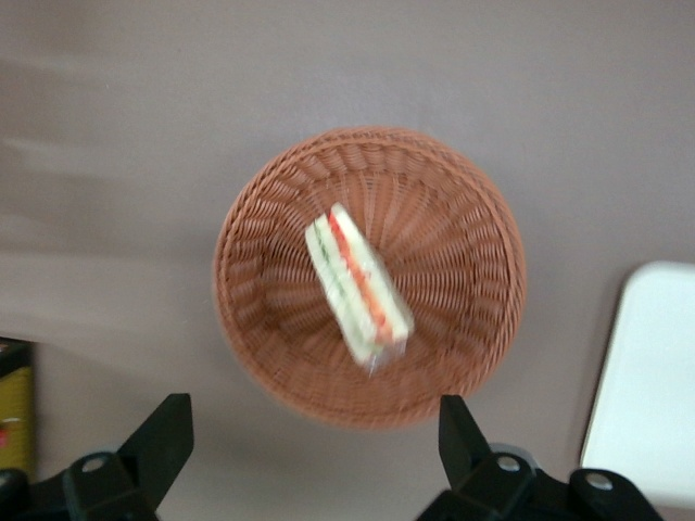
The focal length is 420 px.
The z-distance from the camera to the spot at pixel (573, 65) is 39.9 centimetres.
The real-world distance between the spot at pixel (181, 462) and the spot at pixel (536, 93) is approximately 42.5 centimetres.
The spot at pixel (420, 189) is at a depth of 41.8 centimetres.
